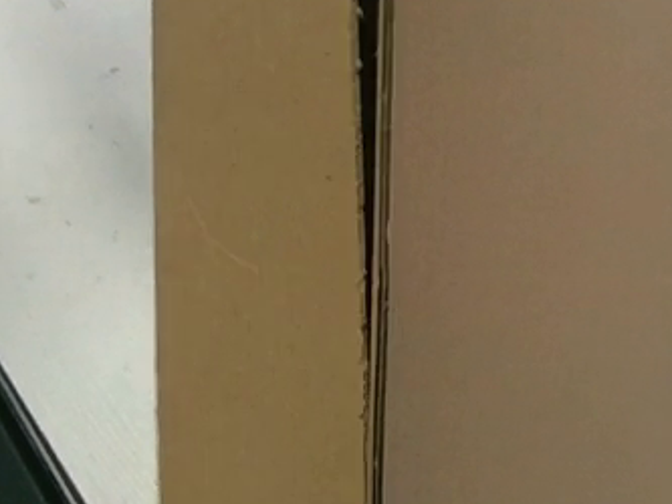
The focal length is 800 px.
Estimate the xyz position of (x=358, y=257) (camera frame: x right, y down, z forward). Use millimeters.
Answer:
(4, 1, 123)

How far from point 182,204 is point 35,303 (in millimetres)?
279

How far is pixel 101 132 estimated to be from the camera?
39.6 centimetres

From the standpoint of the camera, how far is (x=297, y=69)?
12.7 centimetres

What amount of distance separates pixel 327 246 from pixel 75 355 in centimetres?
29.3

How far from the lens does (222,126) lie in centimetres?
13.8

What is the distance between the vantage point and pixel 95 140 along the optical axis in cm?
39.7

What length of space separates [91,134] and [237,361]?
28.6 cm

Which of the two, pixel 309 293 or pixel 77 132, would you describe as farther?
pixel 77 132

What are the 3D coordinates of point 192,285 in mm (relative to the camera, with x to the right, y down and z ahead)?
(-26, 6, 147)

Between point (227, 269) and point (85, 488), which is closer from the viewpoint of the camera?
point (227, 269)

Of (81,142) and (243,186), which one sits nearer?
(243,186)

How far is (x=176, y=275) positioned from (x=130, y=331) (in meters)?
0.24

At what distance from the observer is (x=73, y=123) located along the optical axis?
40.2 cm

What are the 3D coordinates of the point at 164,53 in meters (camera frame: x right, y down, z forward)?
(-0.030, -0.035, 0.146)

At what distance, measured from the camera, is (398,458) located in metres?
0.13

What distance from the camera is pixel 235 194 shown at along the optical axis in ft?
0.45

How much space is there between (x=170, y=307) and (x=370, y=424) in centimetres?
4.8

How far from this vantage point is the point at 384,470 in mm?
128

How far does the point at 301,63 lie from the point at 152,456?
28.4 cm

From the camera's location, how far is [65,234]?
39.5cm
